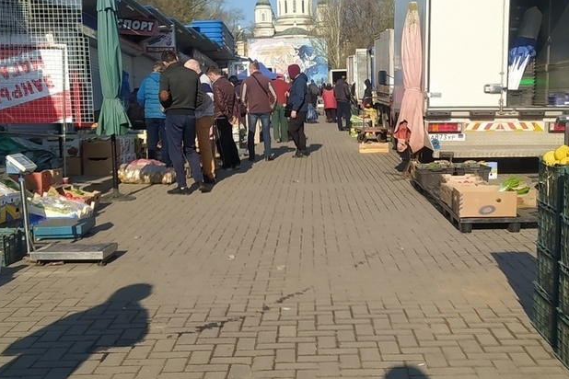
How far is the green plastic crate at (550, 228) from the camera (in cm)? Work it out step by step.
Edges: (540, 204), (559, 258)
True size ≈ 39.0 cm
Size in pixels = √((559 − 540)² + (258 − 204)²) = 57 px
Focal length ≈ 740 px
Depth = focal length × true size / size in pixels = 740 × 39.0 / 57 = 506.3 cm
